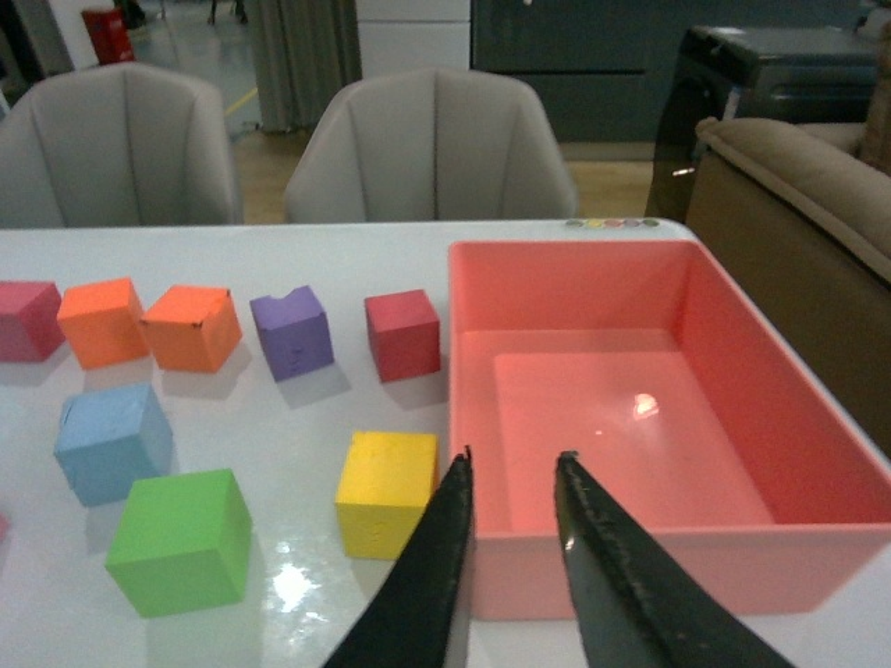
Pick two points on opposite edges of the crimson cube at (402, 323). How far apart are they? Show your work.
True size ≈ 8.1 cm
Edges: (398, 292), (411, 376)
Size in pixels = √((411 - 398)² + (376 - 292)²) = 85 px
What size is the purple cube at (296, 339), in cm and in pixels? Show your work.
True size ≈ 7.4 cm
Edges: (284, 298), (306, 372)
Size in pixels = √((306 - 284)² + (372 - 298)²) = 77 px
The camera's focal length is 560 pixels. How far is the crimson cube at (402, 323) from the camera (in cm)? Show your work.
Distance from the camera = focal length × true size / size in pixels = 560 × 8.1 / 85 = 53.4 cm
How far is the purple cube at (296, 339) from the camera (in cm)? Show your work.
Distance from the camera = focal length × true size / size in pixels = 560 × 7.4 / 77 = 53.8 cm
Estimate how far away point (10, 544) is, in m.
0.39
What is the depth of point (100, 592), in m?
0.36
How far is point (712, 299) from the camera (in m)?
0.50
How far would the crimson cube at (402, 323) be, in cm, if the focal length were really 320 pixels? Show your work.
Distance from the camera = focal length × true size / size in pixels = 320 × 8.1 / 85 = 30.5 cm
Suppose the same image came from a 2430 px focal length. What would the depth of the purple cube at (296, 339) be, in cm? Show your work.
Distance from the camera = focal length × true size / size in pixels = 2430 × 7.4 / 77 = 233.5 cm
